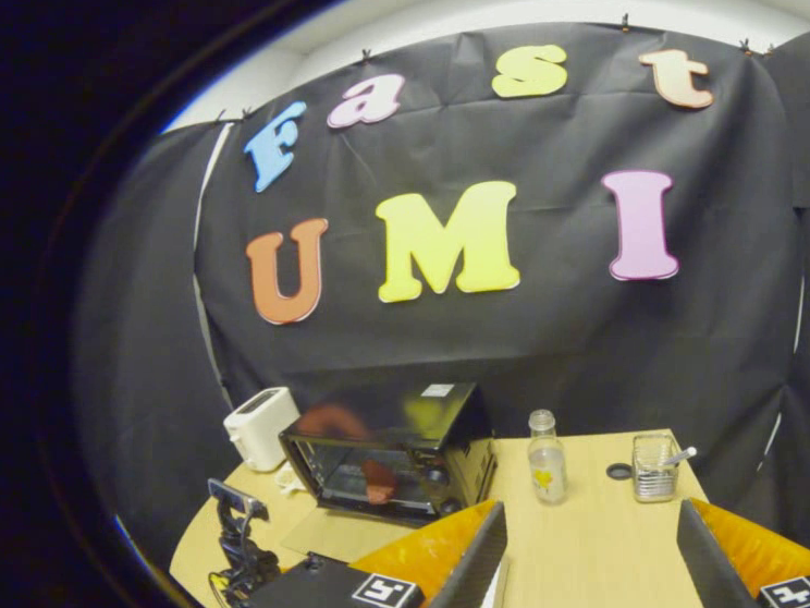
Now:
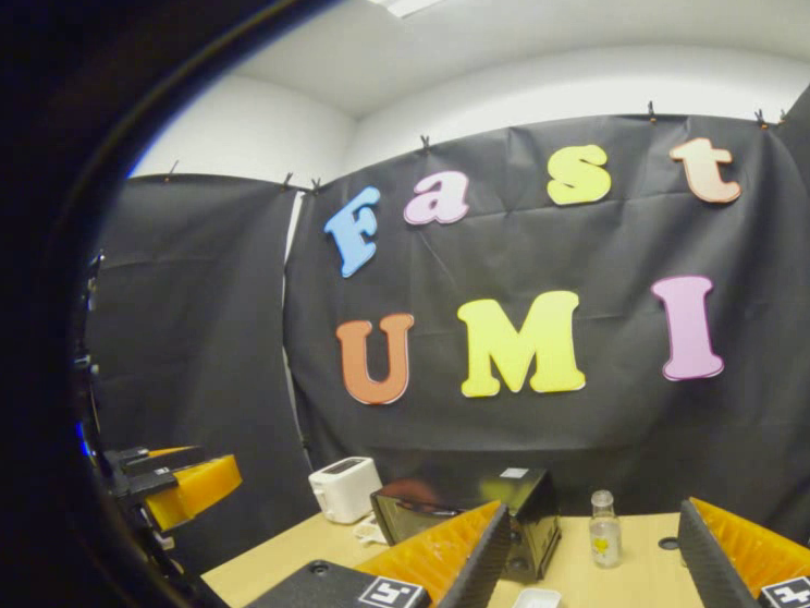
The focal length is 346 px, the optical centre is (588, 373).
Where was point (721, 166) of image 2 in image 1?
[694, 75]
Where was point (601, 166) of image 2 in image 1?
[558, 63]
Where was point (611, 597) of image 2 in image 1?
[562, 536]
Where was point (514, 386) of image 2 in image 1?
[438, 286]
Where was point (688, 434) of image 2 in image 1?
[634, 343]
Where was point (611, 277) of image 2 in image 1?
[556, 168]
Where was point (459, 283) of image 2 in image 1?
[381, 181]
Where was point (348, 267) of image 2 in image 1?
[263, 181]
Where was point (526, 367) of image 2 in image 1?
[452, 265]
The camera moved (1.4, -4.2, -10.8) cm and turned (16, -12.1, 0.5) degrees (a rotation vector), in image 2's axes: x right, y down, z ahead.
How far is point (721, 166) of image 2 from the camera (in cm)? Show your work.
Same point in image 1: (694, 75)
Lens distortion: too large to triangulate
Estimated depth ≈ 84.1 cm
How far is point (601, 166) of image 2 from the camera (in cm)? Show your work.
Same point in image 1: (558, 63)
Lens distortion: too large to triangulate
Estimated depth ≈ 89.6 cm
